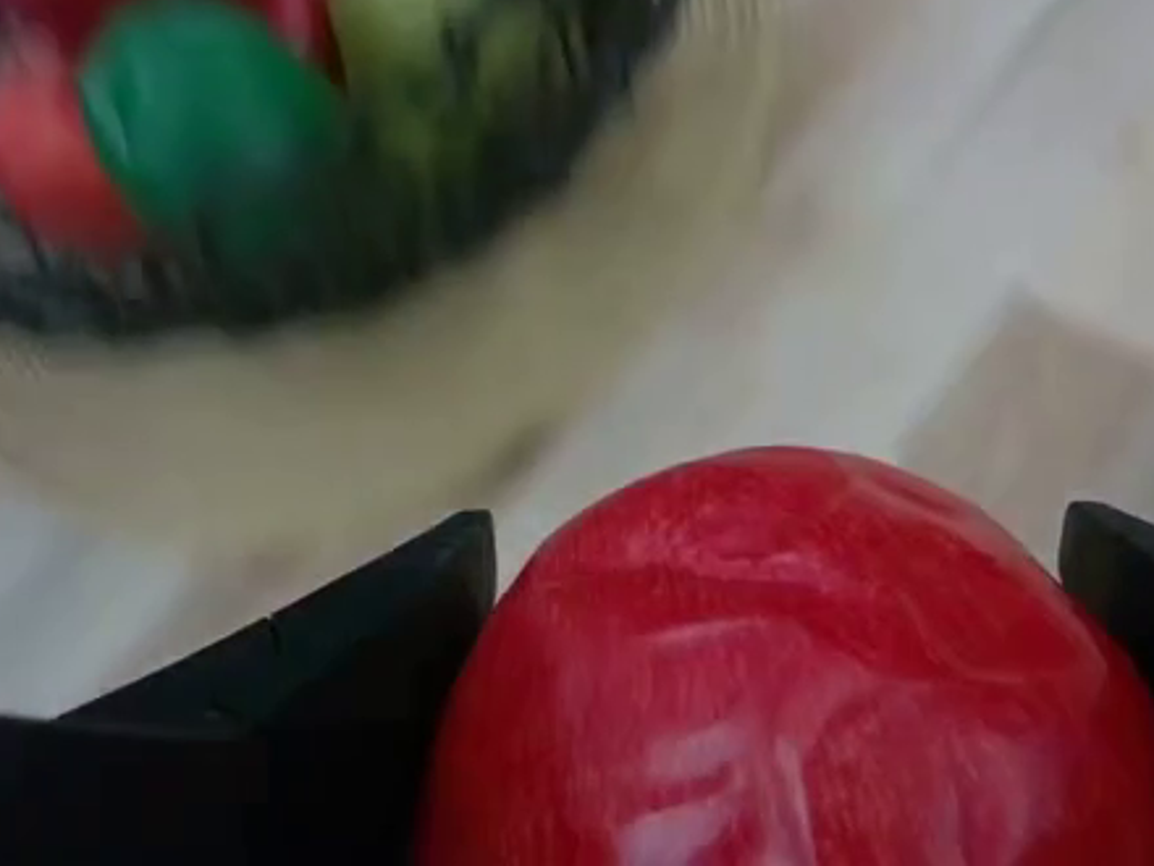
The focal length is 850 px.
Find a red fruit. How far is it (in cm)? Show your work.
Location: (61, 192)
Endpoints: (3, 63), (86, 250)
Size in pixels = sqrt((86 - 3)**2 + (250 - 63)**2) = 205 px
Physical size ~ 5.8 cm
Distance from the camera = focal length * physical size / size in pixels = 850 * 5.8 / 205 = 24.0 cm
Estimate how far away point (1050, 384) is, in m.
0.23
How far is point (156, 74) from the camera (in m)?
0.21
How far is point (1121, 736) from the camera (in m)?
0.08
